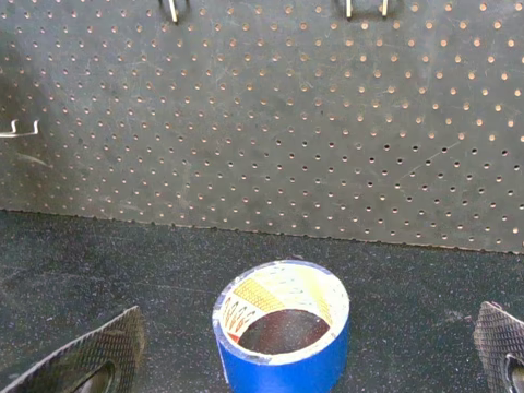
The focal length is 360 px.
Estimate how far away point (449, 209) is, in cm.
34.5
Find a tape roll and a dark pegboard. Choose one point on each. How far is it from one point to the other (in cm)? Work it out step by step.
Tape roll: at (282, 306), depth ≈ 28.6 cm
Dark pegboard: at (444, 124), depth ≈ 31.2 cm
Difference in the image plane ≈ 20.6 cm
Depth difference = 31.2 - 28.6 = 2.6 cm
Total distance = √(difference in the image plane² + depth difference²) = √(20.6² + 2.6²) = 20.8 cm
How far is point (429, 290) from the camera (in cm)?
31.3
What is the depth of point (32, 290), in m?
0.326
